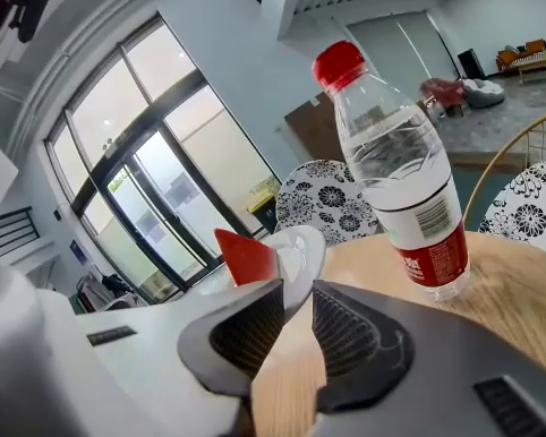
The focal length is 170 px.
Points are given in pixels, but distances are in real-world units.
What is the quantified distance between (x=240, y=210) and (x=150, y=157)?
1.656m

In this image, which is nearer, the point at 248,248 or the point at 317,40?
the point at 248,248

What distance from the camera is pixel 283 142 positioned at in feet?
6.808

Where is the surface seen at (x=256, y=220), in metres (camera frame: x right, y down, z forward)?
(-0.262, 0.028, 2.737)

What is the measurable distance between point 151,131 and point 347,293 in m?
3.134

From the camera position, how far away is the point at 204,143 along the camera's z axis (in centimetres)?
232.8

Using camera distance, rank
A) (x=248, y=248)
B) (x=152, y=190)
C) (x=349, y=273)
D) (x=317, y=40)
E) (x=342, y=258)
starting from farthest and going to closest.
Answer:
(x=152, y=190), (x=317, y=40), (x=342, y=258), (x=349, y=273), (x=248, y=248)

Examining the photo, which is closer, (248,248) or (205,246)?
(248,248)

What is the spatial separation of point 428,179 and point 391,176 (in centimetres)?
2.1

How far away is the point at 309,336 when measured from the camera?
0.187 meters

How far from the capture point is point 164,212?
8.473 ft

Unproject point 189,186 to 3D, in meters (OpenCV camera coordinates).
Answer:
(-1.278, -0.468, 2.506)

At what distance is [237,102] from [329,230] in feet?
6.853

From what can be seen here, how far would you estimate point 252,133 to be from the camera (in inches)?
80.20

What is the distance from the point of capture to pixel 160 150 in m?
2.304

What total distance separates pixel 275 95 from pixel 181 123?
4.760 feet

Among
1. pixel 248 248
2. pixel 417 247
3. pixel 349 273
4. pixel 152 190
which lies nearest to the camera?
pixel 417 247

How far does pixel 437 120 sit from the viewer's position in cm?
184.7

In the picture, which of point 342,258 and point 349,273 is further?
point 342,258

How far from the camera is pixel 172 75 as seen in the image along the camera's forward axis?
1.925 metres

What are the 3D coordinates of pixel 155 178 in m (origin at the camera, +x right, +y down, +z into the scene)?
(-1.850, -0.582, 2.428)

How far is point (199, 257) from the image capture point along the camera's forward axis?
284.6 centimetres

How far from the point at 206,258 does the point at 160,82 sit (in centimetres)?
291.4
